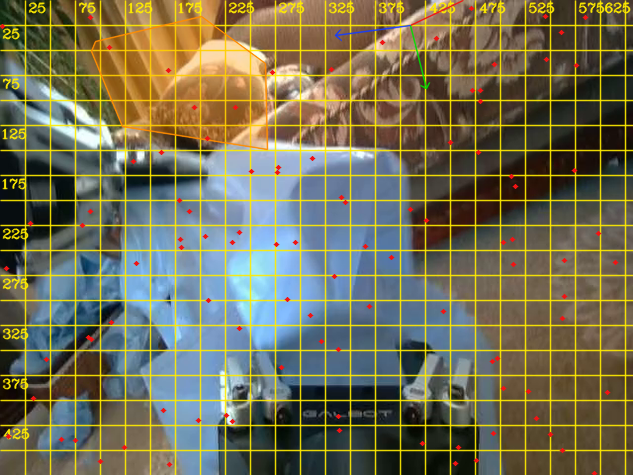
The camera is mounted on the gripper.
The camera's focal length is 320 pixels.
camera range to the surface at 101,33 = 86 in
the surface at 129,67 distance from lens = 93 in
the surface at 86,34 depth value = 85 in
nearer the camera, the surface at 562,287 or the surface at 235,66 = the surface at 562,287
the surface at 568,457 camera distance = 19 in
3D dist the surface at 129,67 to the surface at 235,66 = 75 in
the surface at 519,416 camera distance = 22 in
